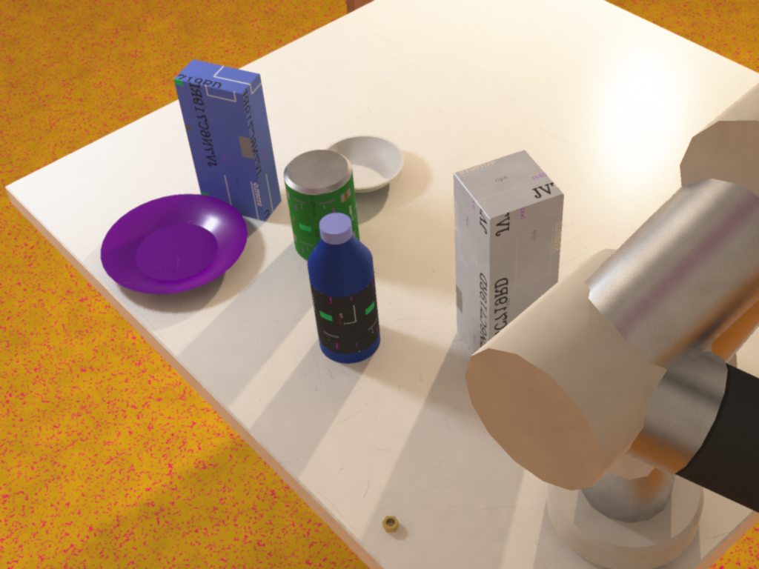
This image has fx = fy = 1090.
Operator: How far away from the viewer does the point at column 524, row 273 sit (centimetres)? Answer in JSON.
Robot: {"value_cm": 100.5}
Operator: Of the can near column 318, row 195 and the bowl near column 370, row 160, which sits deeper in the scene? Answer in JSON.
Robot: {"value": "bowl"}
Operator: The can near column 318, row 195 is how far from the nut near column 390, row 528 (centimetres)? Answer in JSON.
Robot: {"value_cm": 36.5}
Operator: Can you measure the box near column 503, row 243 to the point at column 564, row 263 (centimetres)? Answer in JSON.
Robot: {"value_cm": 25.0}
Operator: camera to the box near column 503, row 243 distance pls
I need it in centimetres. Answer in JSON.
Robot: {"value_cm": 96.7}
